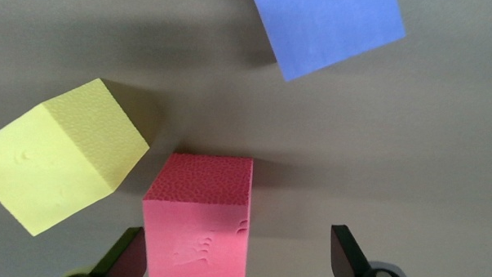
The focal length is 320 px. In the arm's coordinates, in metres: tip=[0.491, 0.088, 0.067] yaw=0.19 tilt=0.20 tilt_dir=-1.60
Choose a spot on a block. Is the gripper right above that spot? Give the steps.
Block: at (196, 203)
Where the gripper would land: (240, 212)
Offset right in the image ≈ -0.025 m
Offset up in the image ≈ 0.006 m
Image right, in the arm's axes = (cos(yaw), sin(yaw)) = (cos(0.19), sin(0.19)) = (0.982, 0.189)
Image up, in the arm's axes = (-sin(yaw), cos(yaw)) = (-0.189, 0.982)
Move = offset right × image right + offset up × image up = -0.025 × (0.982, 0.189) + 0.006 × (-0.189, 0.982) = (-0.026, 0.001) m
Goal = tip + move = (0.491, 0.088) + (-0.026, 0.001) = (0.465, 0.089) m
Distance to move = √((-0.026)² + 0.001²) = 0.026 m
Lined up (within 0.02 m)? 0.026 ≥ 0.02, so no
